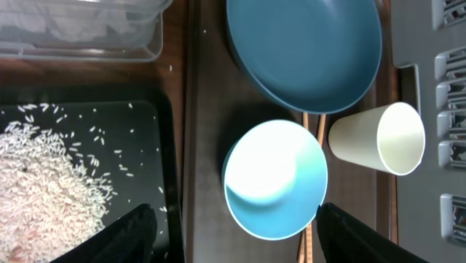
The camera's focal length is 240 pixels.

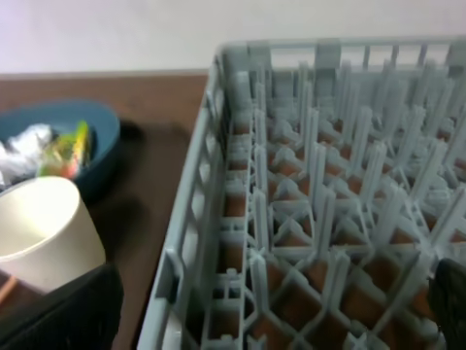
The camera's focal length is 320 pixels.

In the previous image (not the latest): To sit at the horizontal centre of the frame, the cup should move left.
